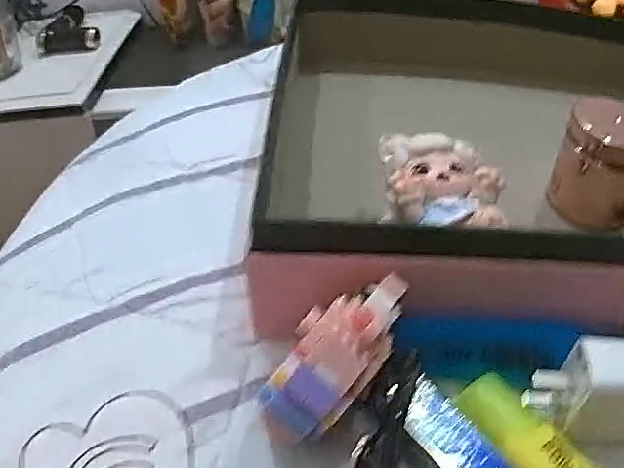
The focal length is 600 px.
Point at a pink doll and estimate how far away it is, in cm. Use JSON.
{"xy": [436, 179], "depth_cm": 24.0}
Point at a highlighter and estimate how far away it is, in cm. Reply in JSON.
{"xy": [534, 447], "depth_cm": 19.6}
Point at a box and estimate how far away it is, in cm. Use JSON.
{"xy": [372, 60], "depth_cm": 37.9}
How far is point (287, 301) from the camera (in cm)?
22.3
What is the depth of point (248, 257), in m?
0.208
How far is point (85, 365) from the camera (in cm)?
22.2
